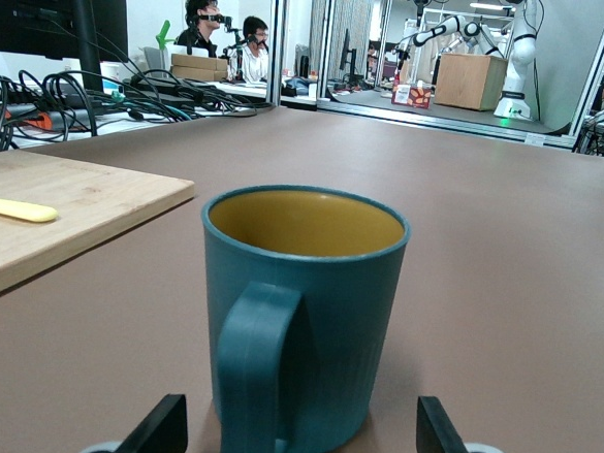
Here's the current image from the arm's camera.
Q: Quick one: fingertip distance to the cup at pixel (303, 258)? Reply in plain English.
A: The gap from the gripper tips to the cup at pixel (303, 258) is around 7.1 cm.
